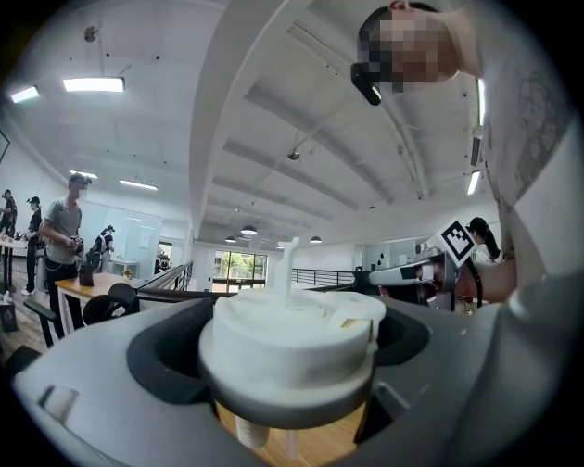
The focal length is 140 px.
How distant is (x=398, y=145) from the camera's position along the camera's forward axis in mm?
2321

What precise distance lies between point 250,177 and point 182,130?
89.24 inches

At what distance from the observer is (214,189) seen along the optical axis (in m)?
4.444

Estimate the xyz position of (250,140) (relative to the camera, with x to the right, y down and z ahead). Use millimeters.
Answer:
(-926, -2110, 2748)

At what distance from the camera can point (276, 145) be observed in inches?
115.47

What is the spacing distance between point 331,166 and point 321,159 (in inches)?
15.43

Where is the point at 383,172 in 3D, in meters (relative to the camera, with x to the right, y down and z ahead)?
(2.696, -1.791, 3.522)

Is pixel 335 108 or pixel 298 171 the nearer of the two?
pixel 335 108

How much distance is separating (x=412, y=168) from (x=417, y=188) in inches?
49.51

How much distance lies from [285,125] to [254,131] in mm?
682

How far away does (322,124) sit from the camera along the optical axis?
2234 mm

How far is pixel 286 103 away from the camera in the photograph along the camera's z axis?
188.4cm

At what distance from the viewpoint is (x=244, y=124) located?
91.66 inches

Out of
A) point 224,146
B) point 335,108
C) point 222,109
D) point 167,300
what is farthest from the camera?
point 224,146

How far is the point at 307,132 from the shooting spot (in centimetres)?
234.4

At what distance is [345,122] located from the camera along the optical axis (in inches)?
86.32

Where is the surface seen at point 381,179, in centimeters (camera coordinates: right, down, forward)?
(281.9, -170.7, 381.9)

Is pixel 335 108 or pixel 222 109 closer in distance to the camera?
pixel 222 109

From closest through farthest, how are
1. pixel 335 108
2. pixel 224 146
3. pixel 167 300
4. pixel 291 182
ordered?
pixel 167 300 → pixel 335 108 → pixel 224 146 → pixel 291 182

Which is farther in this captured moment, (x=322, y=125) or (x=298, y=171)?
(x=298, y=171)

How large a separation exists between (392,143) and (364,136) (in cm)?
64.9

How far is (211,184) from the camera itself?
4153 mm

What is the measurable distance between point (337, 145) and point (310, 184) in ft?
5.278
